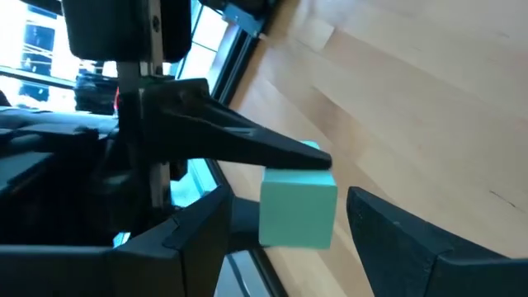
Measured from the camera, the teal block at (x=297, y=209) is ten centimetres away.
